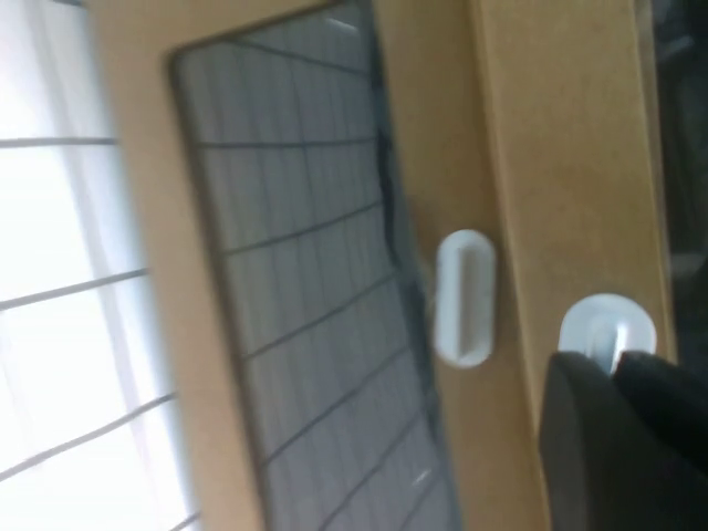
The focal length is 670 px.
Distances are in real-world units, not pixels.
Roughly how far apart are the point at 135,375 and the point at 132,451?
28mm

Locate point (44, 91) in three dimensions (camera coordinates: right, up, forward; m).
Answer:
(-0.105, 0.064, 0.236)

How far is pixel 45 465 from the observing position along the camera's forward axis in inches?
8.58

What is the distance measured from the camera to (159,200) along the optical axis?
244 mm

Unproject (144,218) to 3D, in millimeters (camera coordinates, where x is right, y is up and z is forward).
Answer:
(-75, 20, 250)

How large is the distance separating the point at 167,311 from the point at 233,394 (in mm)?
41

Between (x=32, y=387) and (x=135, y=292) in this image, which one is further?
(x=135, y=292)

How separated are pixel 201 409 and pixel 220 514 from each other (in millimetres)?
42

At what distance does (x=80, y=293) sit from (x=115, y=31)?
9.4 cm

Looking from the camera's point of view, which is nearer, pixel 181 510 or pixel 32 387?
pixel 32 387

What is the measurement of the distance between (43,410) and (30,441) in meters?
0.011

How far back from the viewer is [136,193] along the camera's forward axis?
0.817 feet

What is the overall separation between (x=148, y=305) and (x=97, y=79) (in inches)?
3.49

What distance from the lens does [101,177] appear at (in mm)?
252

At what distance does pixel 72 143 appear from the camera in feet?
0.798

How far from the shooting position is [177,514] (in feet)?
0.860

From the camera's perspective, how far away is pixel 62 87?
9.55 inches

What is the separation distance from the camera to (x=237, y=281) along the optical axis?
24.4 centimetres

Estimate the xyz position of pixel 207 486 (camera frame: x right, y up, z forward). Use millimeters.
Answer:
(-53, -82, 259)

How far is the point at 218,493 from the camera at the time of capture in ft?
0.841
